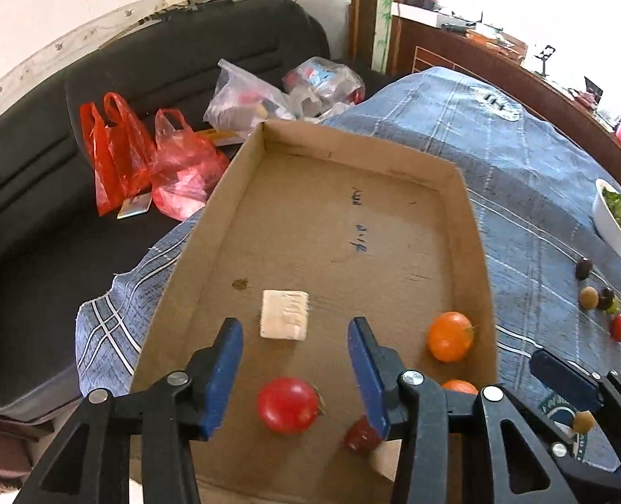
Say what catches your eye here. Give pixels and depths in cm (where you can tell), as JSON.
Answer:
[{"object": "dark sofa", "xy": [35, 207]}, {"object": "cardboard tray", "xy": [458, 181], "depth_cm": 24.3}]

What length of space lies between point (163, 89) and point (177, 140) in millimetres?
330

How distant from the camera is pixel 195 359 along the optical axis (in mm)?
84

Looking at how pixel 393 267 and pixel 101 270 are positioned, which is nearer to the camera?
pixel 393 267

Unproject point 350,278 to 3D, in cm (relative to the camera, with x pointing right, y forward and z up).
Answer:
(2.9, 20.4, -1.9)

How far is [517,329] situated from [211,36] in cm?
111.4

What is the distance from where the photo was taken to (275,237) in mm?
216

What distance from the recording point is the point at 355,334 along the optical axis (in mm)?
108

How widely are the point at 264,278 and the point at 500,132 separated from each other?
0.473 m

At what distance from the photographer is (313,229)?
22.5cm

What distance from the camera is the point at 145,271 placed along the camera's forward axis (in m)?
0.198

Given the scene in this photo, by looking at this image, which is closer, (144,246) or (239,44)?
(144,246)

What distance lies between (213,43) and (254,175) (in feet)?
2.861

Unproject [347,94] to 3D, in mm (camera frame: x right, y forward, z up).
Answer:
(128, 812, 512)

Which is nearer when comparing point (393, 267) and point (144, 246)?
point (393, 267)

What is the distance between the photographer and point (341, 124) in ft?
1.103

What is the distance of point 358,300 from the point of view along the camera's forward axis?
0.195 metres

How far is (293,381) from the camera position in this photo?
0.453 ft
